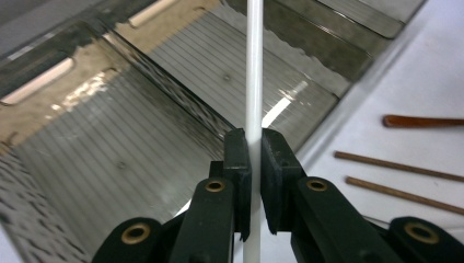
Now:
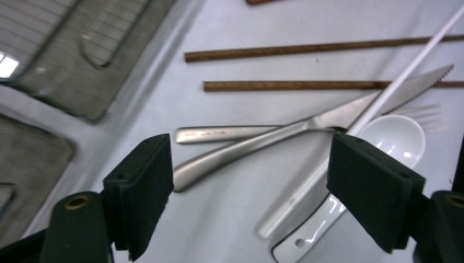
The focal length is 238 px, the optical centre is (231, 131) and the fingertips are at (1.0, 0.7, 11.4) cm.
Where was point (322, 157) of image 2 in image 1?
out of view
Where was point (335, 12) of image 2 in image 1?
[453, 149]
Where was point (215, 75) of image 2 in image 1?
[354, 172]
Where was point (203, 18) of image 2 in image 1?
[348, 127]
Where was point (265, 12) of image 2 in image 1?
[396, 135]
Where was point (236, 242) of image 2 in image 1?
out of view
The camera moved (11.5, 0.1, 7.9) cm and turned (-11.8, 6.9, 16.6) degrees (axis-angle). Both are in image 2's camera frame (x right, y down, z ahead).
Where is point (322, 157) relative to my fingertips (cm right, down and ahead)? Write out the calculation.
Match in image 1: out of view, so can't triangulate
Depth ≈ 18.0 cm
Right of the camera = (x - centre x) · depth / focal length = (322 - 231) · 18.0 / 238 = 6.9 cm
Down from the camera = (y - centre y) · depth / focal length = (157 - 131) · 18.0 / 238 = 2.0 cm
From the fingertips = (right, down, depth) - fingertips = (6.9, 2.0, 18.0) - (1.0, 0.7, 11.4) = (5.9, 1.3, 6.6) cm
Would the fingertips close on that exact spot? no
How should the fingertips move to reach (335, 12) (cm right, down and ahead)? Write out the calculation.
Match in image 1: (453, 149)
Lens distortion: small
With the camera's turn undone = (453, 149) rotated by (11.8, -6.9, -16.6) degrees = (400, 45)
Disparity in x = 400 - 335 = 65 px
Pixels from centre = 400 - 231 = 169 px
Depth = (focal length · move right - pixels from centre · move ahead) / disparity = (238 · 11.5 - 169 · 7.9) / 65 = (2737 - 1335.1) / 65 = 1401.9 / 65 = 21.6 cm
Right of the camera ≈ 9.4 cm
Down from the camera ≈ -11.0 cm
From the fingertips = (right, down, depth) - fingertips = (9.4, -11.0, 21.6) - (1.0, 0.7, 11.4) = (8.4, -11.7, 10.2) cm
Would the fingertips close on that exact spot? no
